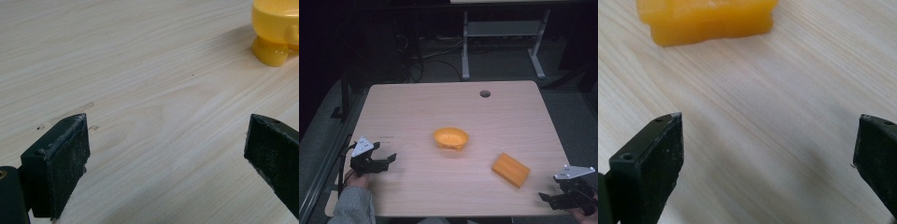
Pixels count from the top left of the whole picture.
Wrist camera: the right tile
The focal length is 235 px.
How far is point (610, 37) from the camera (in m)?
0.140
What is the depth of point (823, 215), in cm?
11.8
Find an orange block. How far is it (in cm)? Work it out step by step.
Pixel: (706, 6)
Edge pixels: (638, 13), (771, 13)
Span in the image = 771 − 638 = 133 px
Actual span ≈ 6.8 cm
Distance from the camera = focal length × actual span ÷ span in the image = 235 × 6.8 ÷ 133 = 12.0 cm
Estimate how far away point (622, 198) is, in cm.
6.3
